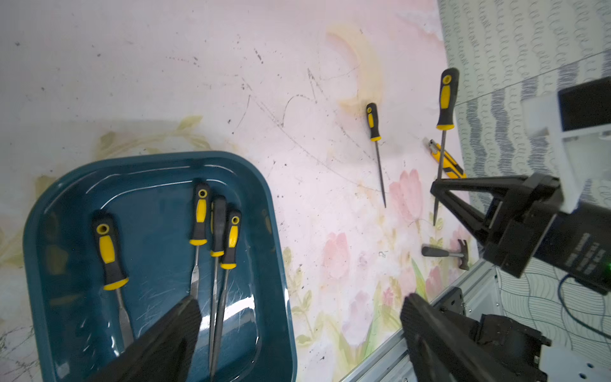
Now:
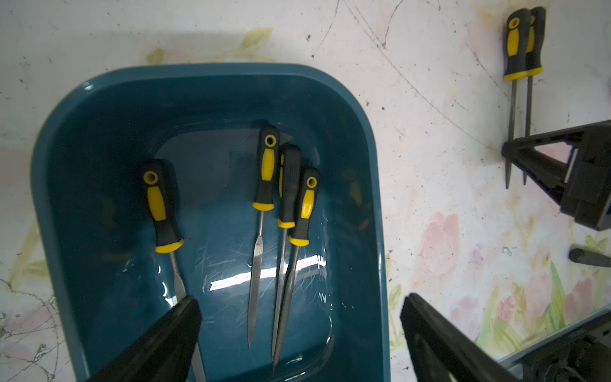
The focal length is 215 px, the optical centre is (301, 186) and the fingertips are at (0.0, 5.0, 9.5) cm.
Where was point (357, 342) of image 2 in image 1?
[280, 341]
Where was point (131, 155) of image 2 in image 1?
[82, 211]
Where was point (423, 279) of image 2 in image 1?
[326, 283]
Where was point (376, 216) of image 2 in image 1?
[277, 244]
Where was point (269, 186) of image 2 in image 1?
[202, 226]
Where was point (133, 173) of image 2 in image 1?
[83, 225]
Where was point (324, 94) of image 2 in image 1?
[239, 166]
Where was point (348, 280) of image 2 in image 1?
[267, 292]
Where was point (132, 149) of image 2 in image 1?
[83, 206]
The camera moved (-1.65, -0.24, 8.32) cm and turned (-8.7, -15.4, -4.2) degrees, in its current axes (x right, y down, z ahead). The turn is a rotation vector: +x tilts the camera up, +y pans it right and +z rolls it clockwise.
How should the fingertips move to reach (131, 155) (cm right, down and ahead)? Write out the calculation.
Match in image 1: (82, 211)
Lens distortion: small
Without the rotation = (82, 211) rotated by (8.7, 15.4, 4.2) degrees = (176, 165)
Disparity in x = 176 - 131 = 45 px
Pixels from centre = 176 - 301 = -125 px
Depth = (focal length * move right - pixels from centre * move ahead) / disparity = (215 * (-1.65) - (-125) * 8.32) / 45 = (-354.75 - (-1040)) / 45 = 685.25 / 45 = 15.2 cm
Right of the camera ≈ -12.0 cm
Down from the camera ≈ -2.0 cm
From the fingertips = (right, down, depth) - fingertips = (-12.0, -2.0, 15.2) - (0.0, 5.0, 9.5) = (-12.0, -7.0, 5.7) cm
Between the fingers? no
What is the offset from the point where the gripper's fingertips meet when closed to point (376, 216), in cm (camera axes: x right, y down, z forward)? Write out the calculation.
Match in image 1: (277, 244)
Lens distortion: small
Without the rotation = (277, 244) rotated by (8.7, 15.4, 4.2) degrees = (332, 210)
Disparity in x = 332 - 376 = -44 px
Pixels from centre = 332 - 301 = 31 px
Depth = (focal length * move right - pixels from centre * move ahead) / disparity = (215 * (-1.65) - 31 * 8.32) / (-44) = (-354.75 - 257.92) / (-44) = -612.67 / (-44) = 13.9 cm
Right of the camera = (x - centre x) * depth / focal length = (376 - 301) * 13.9 / 215 = 4.8 cm
Down from the camera = (y - centre y) * depth / focal length = (216 - 186) * 13.9 / 215 = 1.9 cm
From the fingertips = (right, down, depth) - fingertips = (4.8, 1.9, 13.9) - (0.0, 5.0, 9.5) = (4.8, -3.1, 4.4) cm
Between the fingers? no
